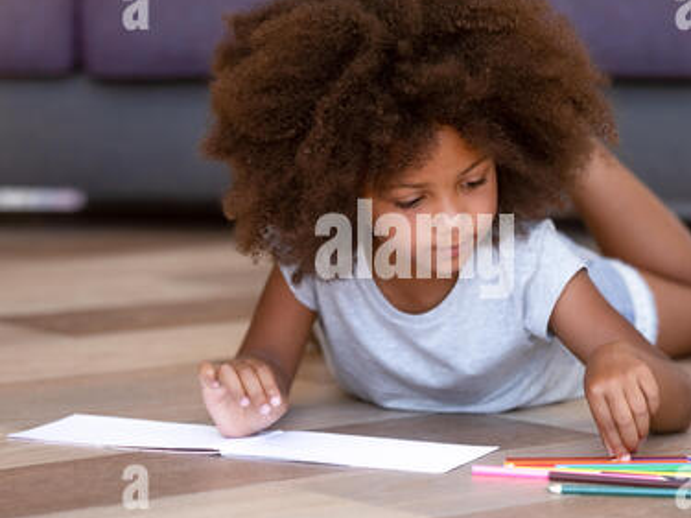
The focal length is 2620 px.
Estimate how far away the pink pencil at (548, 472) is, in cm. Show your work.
Edge pixels: (471, 470), (661, 479)
Actual size across the view: about 17.0 cm
Apparent size = sqrt((661 - 471)^2 + (479 - 470)^2) = 190 px
Distance = focal length * actual size / apparent size = 2620 * 17.0 / 190 = 234.4 cm
